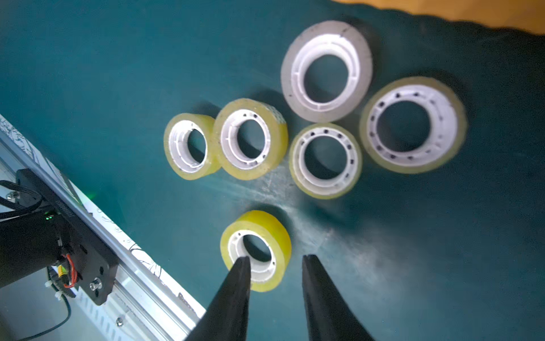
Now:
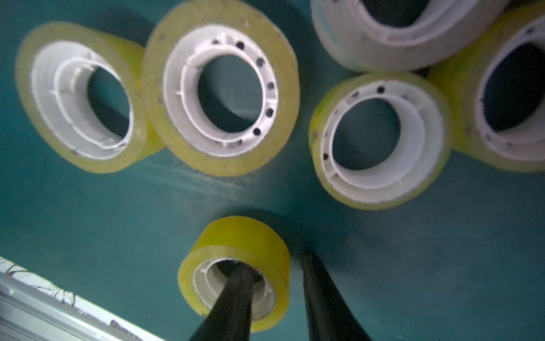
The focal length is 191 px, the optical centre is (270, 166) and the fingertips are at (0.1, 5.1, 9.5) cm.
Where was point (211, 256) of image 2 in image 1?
[240, 229]
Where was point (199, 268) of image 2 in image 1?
[229, 239]
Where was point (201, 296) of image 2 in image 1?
[232, 258]
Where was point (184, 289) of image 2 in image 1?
[223, 252]
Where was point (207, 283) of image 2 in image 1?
[236, 251]
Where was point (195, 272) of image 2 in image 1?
[226, 241]
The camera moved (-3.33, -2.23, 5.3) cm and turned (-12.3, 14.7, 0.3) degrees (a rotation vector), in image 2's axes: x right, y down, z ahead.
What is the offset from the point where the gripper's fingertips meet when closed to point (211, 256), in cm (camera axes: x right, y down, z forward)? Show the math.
Same point in image 1: (240, 229)
Lens distortion: small
With the camera's turn undone = (240, 229) rotated by (12.3, -14.7, -0.3) degrees = (189, 189)
Disparity in y = 189 - 256 = -67 px
Pixels from centre = 189 - 166 = 23 px
Depth = (focal length · move down - pixels from centre · move ahead) / disparity = (191 · (-2.23) - 23 · 5.3) / (-67) = (-425.93 - 121.9) / (-67) = -547.83 / (-67) = 8.2 cm
Right of the camera ≈ -2.6 cm
Down from the camera ≈ 3.6 cm
Offset = (right, down, depth) - fingertips = (-2.6, 3.6, 8.2) - (0.1, 5.1, 9.5) = (-2.7, -1.5, -1.3) cm
Between the fingers? no
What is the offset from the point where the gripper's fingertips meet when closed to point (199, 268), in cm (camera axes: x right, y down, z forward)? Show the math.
Same point in image 1: (229, 239)
Lens distortion: small
With the camera's turn undone = (229, 239) rotated by (12.3, -14.7, -0.3) degrees = (178, 200)
Disparity in y = 200 - 268 = -68 px
Pixels from centre = 200 - 166 = 34 px
Depth = (focal length · move down - pixels from centre · move ahead) / disparity = (191 · (-2.23) - 34 · 5.3) / (-68) = (-425.93 - 180.2) / (-68) = -606.13 / (-68) = 8.9 cm
Right of the camera ≈ -3.4 cm
Down from the camera ≈ 4.5 cm
Offset = (right, down, depth) - fingertips = (-3.4, 4.5, 8.9) - (0.1, 5.1, 9.5) = (-3.5, -0.6, -0.6) cm
Between the fingers? maybe
